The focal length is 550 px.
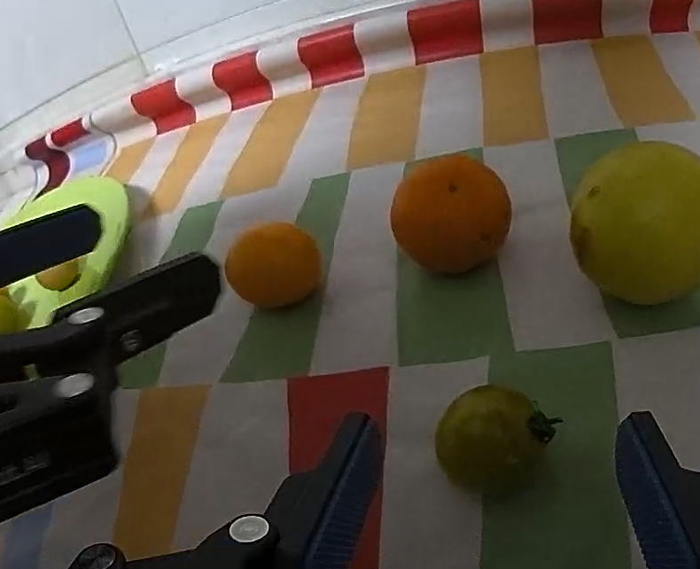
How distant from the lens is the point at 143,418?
0.654 ft

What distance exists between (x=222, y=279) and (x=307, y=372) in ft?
0.24

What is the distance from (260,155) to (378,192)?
98mm

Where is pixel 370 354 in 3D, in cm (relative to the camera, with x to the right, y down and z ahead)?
(0.7, 2.3, 18.2)

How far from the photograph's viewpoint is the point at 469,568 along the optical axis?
12.3 cm

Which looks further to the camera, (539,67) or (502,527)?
(539,67)

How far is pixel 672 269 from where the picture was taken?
13.0 cm

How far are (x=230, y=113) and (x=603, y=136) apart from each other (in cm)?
25.6

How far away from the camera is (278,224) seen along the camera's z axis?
20.4cm

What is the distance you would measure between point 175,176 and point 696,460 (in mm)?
316

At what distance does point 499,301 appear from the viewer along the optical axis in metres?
0.18

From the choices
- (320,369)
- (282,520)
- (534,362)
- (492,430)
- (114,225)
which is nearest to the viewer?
(282,520)

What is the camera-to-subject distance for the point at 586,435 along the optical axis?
13.5 cm

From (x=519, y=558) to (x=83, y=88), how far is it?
0.45 meters

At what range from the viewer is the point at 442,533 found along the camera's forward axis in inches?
5.20

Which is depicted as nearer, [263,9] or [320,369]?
[320,369]

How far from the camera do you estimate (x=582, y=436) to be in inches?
5.31

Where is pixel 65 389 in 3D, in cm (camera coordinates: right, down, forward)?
(-5.6, 1.9, 9.3)

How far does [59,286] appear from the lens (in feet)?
0.91

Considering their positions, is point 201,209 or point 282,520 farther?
point 201,209

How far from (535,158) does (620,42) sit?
132mm

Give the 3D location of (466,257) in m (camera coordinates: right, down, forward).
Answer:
(0.039, -0.009, 0.179)

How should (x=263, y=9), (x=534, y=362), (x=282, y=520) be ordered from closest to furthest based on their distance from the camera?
(x=282, y=520)
(x=534, y=362)
(x=263, y=9)
